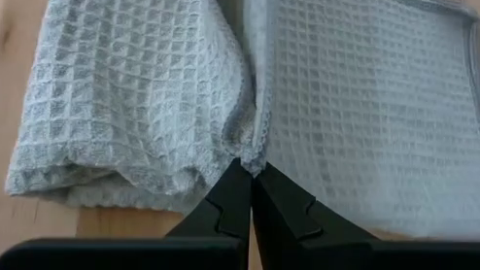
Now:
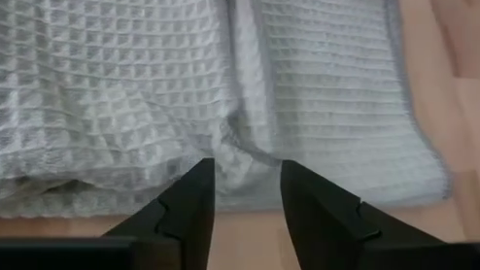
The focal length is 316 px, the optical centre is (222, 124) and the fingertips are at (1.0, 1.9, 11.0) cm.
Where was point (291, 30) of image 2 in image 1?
[377, 61]
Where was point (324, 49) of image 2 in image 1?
[407, 81]
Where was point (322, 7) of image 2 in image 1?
[406, 41]
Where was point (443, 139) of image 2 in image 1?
out of view
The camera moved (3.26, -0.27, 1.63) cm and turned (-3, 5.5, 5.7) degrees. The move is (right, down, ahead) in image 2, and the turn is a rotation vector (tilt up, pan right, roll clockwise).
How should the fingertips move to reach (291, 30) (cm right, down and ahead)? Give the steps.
In image 1: (377, 61)
Lens distortion: small
Corrected for the turn = (377, 61) rotated by (3, -5.5, -5.7) degrees = (335, 33)
Shift in x = 335 - 291 = 44 px
Pixels from centre = 335 - 222 = 113 px
Depth = (focal length * move right - pixels from centre * move ahead) / shift = (316 * 3.26 - 113 * 1.63) / 44 = (1030.16 - 184.19) / 44 = 845.97 / 44 = 19.2 cm
Right of the camera = (x - centre x) * depth / focal length = (291 - 222) * 19.2 / 316 = 4.2 cm
Down from the camera = (y - centre y) * depth / focal length = (30 - 124) * 19.2 / 316 = -5.7 cm
From the fingertips = (right, down, depth) - fingertips = (4.2, -5.7, 19.2) - (1.0, 1.9, 11.0) = (3.2, -7.6, 8.2) cm
Between the fingers? no
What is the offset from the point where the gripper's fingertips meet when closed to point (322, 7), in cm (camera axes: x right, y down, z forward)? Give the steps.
In image 1: (406, 41)
Lens distortion: small
Corrected for the turn = (406, 41) rotated by (3, -5.5, -5.7) degrees = (361, 12)
Shift in x = 361 - 322 = 39 px
Pixels from centre = 361 - 222 = 139 px
Depth = (focal length * move right - pixels from centre * move ahead) / shift = (316 * 3.26 - 139 * 1.63) / 39 = (1030.16 - 226.57) / 39 = 803.59 / 39 = 20.6 cm
Right of the camera = (x - centre x) * depth / focal length = (322 - 222) * 20.6 / 316 = 6.5 cm
Down from the camera = (y - centre y) * depth / focal length = (7 - 124) * 20.6 / 316 = -7.6 cm
From the fingertips = (right, down, depth) - fingertips = (6.5, -7.6, 20.6) - (1.0, 1.9, 11.0) = (5.5, -9.5, 9.6) cm
Between the fingers? no
